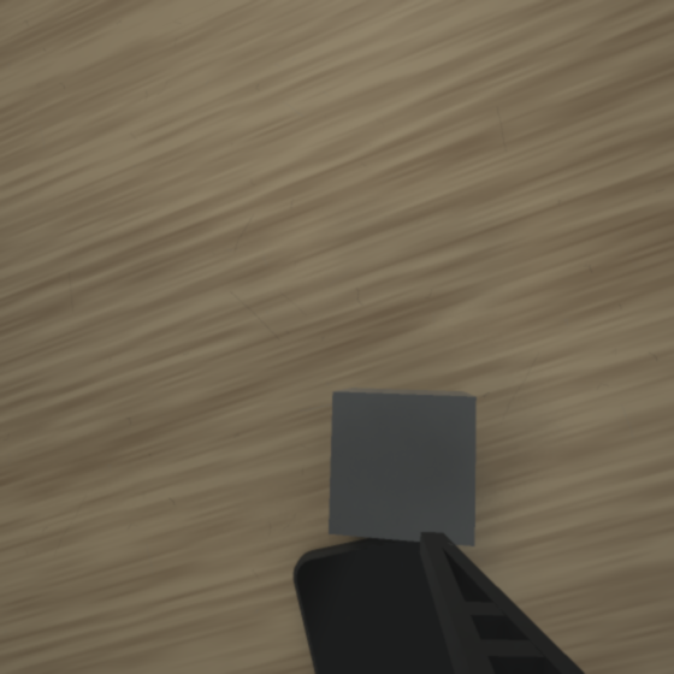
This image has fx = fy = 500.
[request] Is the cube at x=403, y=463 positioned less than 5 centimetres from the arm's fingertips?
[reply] no
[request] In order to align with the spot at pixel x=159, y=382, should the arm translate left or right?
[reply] left
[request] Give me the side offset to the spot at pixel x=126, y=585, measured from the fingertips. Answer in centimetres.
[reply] 7.0 centimetres left
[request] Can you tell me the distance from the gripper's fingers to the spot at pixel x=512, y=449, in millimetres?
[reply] ~147 millimetres
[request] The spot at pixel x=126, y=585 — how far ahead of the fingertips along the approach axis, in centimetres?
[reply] ~12.1 centimetres
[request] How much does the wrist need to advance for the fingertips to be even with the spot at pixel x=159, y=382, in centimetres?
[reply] ~13.6 centimetres
